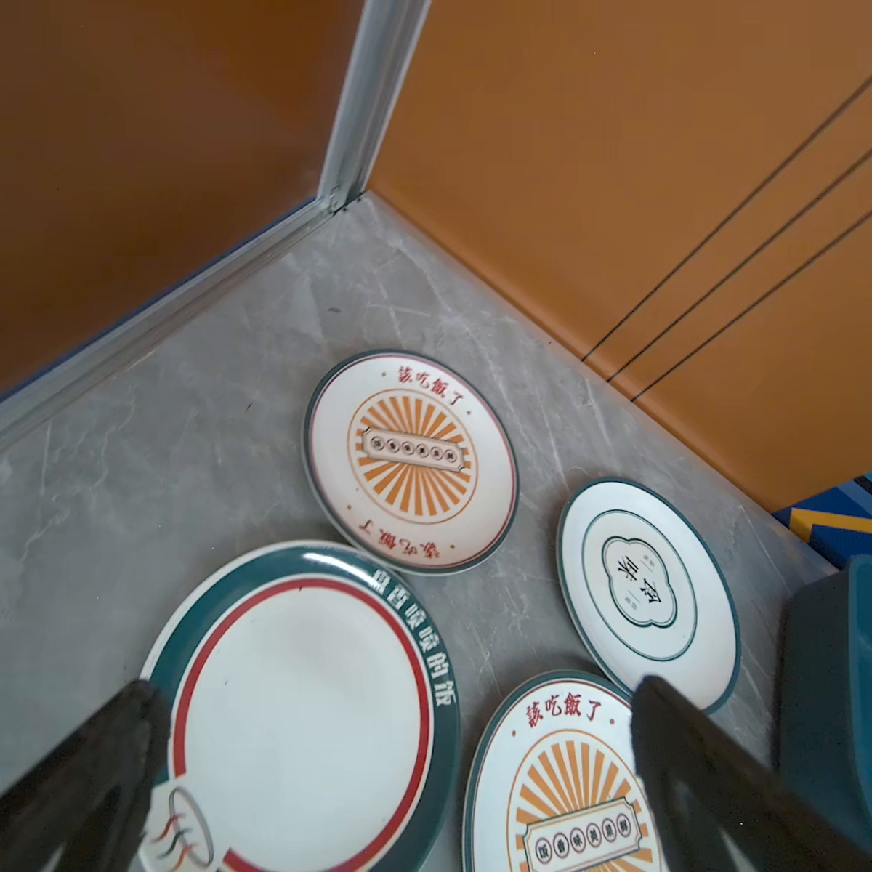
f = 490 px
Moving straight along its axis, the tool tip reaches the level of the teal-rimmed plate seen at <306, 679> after 13.8cm.
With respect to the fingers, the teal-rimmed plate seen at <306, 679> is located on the left.
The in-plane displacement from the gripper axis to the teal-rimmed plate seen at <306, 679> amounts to 5.2cm to the left and 16.9cm down.
